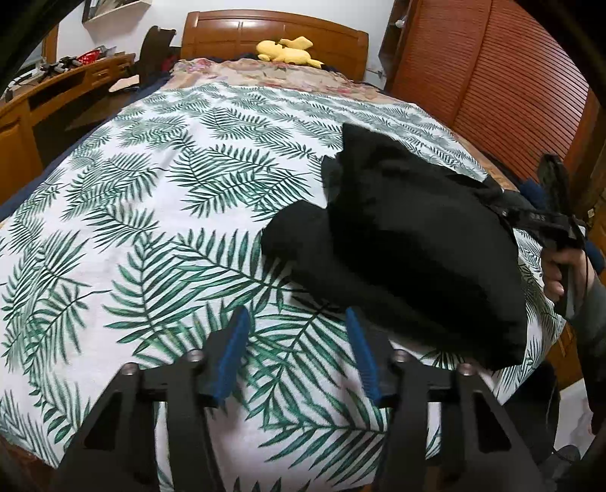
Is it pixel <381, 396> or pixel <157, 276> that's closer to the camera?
Pixel <381, 396>

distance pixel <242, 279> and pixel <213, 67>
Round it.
136 cm

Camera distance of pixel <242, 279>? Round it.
16 cm

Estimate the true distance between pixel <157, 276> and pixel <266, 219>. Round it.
11 cm

